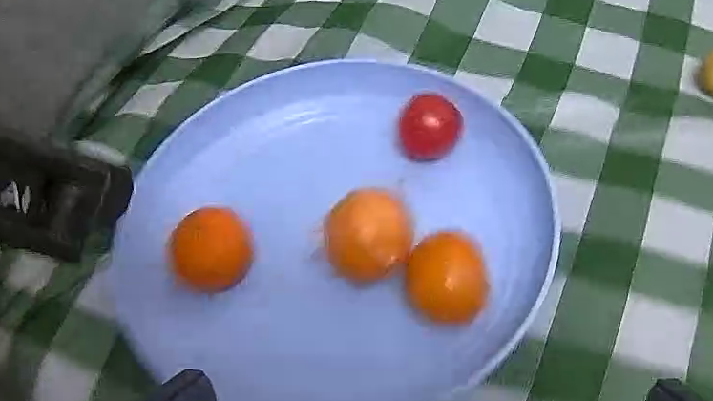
Should a claim that the light blue plate @ (302, 352) takes up less space than the red tomato @ (429, 120) be corrected?
yes
Would a computed width ratio of the small orange @ (445, 280) over the light blue plate @ (302, 352) below one be a mistake?
no
